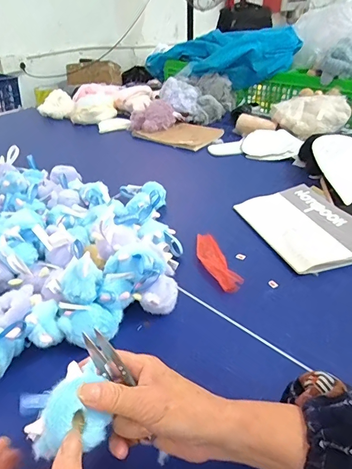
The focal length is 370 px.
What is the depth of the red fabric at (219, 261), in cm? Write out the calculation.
Endpoints: (197, 234), (237, 290)
Actual span ~ 10.2 cm
Apparent span = sqrt((237 - 197)**2 + (290 - 234)**2) = 69 px
Distance = focal length * actual span / apparent span = 370 * 10.2 / 69 = 54.7 cm
